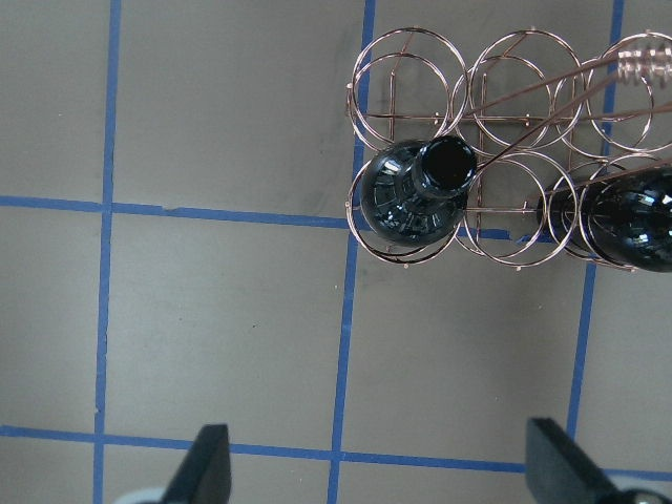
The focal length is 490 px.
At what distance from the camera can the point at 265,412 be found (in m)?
0.497

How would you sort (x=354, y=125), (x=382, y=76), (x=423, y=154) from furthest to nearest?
1. (x=382, y=76)
2. (x=354, y=125)
3. (x=423, y=154)

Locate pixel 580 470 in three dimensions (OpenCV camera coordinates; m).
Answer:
(0.056, 0.052, 0.114)

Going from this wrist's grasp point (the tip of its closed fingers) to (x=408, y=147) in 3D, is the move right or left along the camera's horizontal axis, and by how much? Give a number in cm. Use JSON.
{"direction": "right", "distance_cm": 3.1}

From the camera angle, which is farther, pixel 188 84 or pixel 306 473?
pixel 306 473

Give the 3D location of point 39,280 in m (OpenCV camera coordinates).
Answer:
(-0.304, 0.032, 0.486)

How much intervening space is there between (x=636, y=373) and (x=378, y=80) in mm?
392

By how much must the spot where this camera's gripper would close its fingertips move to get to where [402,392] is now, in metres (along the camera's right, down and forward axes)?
(0.051, 0.086, 0.334)

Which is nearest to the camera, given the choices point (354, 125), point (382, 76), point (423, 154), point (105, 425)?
point (423, 154)

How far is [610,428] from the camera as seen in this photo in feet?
1.628

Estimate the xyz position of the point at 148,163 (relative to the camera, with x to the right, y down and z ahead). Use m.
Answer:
(-0.190, -0.084, 0.475)

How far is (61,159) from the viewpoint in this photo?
475 millimetres

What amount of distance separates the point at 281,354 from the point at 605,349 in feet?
1.072

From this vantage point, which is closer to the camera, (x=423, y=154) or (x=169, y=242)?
(x=423, y=154)

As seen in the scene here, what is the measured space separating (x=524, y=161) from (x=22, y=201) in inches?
19.54

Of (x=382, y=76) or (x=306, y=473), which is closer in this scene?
(x=382, y=76)

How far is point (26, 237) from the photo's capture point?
48.2 centimetres

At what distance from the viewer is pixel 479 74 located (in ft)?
1.531

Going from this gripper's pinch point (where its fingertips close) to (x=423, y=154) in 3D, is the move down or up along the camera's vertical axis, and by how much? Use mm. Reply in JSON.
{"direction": "up", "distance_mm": 103}

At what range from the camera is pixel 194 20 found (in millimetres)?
463

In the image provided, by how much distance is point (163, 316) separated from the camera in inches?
19.23

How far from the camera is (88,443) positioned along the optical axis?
1.641 feet

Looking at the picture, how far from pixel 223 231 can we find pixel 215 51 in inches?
6.80

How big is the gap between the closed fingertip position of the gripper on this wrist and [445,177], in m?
0.118

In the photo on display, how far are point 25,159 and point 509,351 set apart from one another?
517 mm

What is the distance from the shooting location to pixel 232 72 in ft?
1.532

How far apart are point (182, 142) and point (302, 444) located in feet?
1.076
